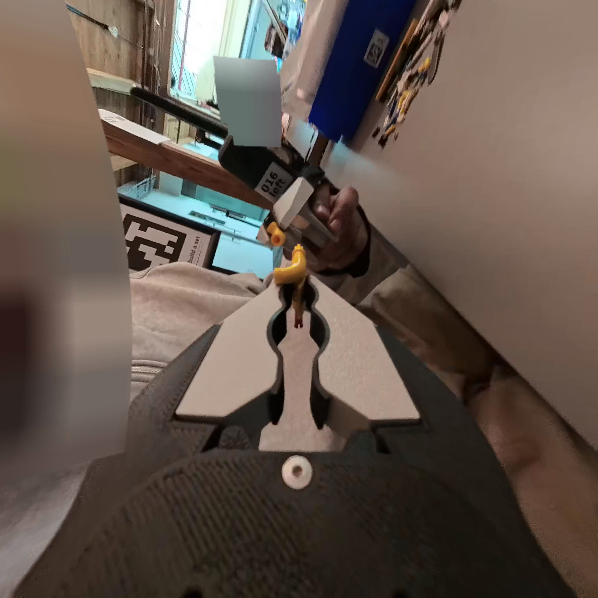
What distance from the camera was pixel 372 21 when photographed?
1.362 ft

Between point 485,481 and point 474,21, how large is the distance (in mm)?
421

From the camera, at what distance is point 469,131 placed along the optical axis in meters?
0.234

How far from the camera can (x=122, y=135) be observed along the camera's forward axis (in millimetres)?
1582

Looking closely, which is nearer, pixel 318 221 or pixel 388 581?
pixel 388 581

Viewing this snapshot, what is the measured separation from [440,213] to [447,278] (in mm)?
70

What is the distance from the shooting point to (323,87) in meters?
0.458

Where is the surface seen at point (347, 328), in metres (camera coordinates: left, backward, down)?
(-0.018, -0.093, 0.011)

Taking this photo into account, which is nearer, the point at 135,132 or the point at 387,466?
the point at 387,466

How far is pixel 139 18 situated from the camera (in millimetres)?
4332

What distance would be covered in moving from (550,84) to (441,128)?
10.4cm

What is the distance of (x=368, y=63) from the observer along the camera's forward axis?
17.69 inches

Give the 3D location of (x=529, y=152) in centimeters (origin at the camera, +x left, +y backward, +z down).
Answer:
(-16.3, -17.7, -10.4)

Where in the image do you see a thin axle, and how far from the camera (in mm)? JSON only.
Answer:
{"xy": [298, 307], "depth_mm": 137}

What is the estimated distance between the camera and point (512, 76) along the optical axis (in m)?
0.206

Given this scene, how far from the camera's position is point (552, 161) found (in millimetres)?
163

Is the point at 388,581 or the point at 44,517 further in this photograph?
the point at 44,517

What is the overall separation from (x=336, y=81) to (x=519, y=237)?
0.463 m
